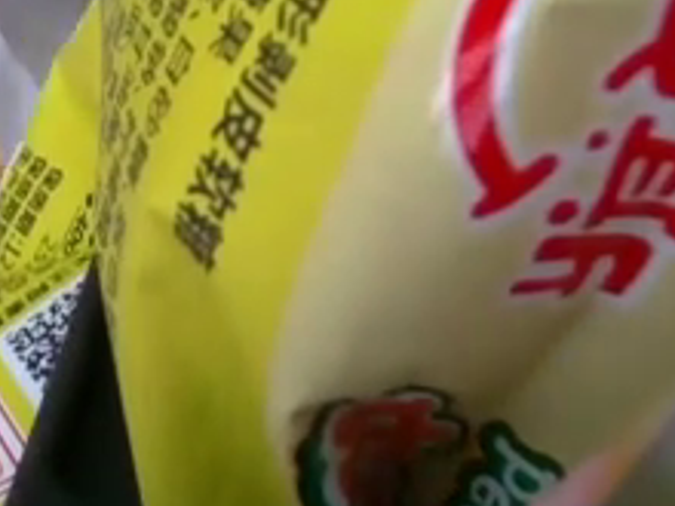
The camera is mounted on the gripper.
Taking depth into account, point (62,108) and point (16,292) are 1.0 inches apart.
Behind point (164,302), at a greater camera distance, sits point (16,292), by 1.9 inches.
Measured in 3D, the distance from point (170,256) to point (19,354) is 1.9 inches.
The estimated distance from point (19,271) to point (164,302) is 2.2 inches.
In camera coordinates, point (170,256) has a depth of 2.7 inches.
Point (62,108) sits 5.0 inches from the camera.
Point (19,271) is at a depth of 4.6 inches.
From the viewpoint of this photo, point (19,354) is 4.3 inches away.
